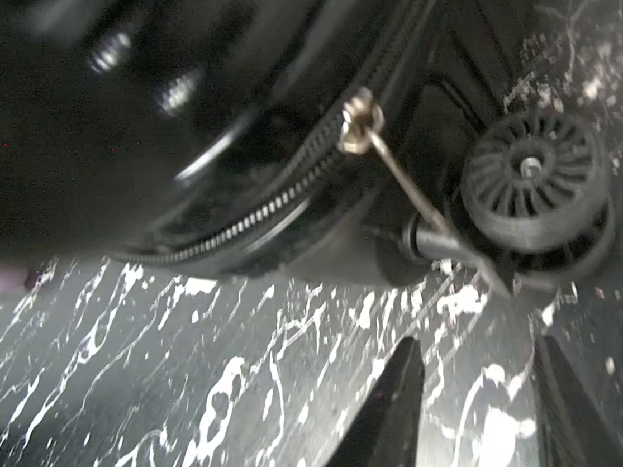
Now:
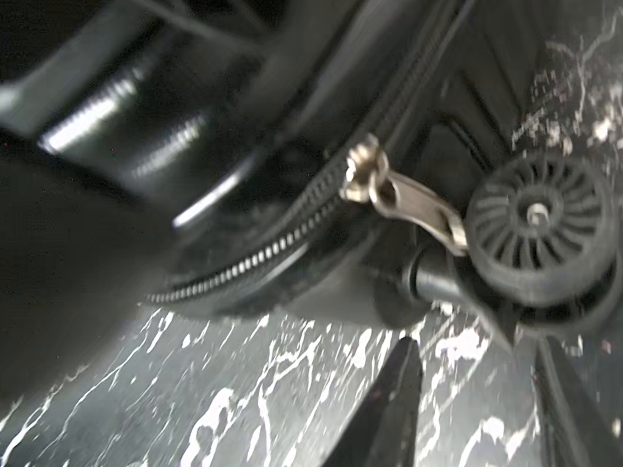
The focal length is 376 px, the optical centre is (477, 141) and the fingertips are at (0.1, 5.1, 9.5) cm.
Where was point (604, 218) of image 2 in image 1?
[595, 165]
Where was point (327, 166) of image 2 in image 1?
[322, 120]
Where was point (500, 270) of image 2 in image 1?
[496, 220]
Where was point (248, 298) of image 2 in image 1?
[254, 254]
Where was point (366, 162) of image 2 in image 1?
[361, 114]
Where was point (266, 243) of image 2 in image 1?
[269, 198]
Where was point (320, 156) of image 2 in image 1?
[311, 118]
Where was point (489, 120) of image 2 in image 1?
[480, 81]
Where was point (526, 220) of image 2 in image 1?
[520, 173]
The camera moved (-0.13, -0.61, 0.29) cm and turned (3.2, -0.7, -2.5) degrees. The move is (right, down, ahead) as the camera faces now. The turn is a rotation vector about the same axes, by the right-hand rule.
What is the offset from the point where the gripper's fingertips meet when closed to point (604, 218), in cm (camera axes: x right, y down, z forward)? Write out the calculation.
In image 1: (595, 165)
Lens distortion: small, but non-square pixels can throw off triangulation
Depth by eye: about 12.1 cm
Right of the camera: about 4.1 cm
Down from the camera: about 2.3 cm
From the fingertips = (right, down, depth) - fingertips = (4.1, 2.3, 12.1) - (0.1, 5.1, 9.5) = (4.0, -2.8, 2.6) cm
Would the fingertips close on that exact spot? no
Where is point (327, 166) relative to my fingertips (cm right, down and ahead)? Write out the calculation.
In image 1: (322, 120)
Lens distortion: small, but non-square pixels can throw off triangulation
Depth by eye: about 9.2 cm
Right of the camera = (x - centre x) * depth / focal length = (327 - 477) * 9.2 / 376 = -3.7 cm
Down from the camera = (y - centre y) * depth / focal length = (166 - 141) * 9.2 / 376 = 0.6 cm
From the fingertips = (right, down, depth) - fingertips = (-3.7, 0.6, 9.2) - (0.1, 5.1, 9.5) = (-3.8, -4.5, -0.3) cm
Would the fingertips close on that exact spot? no
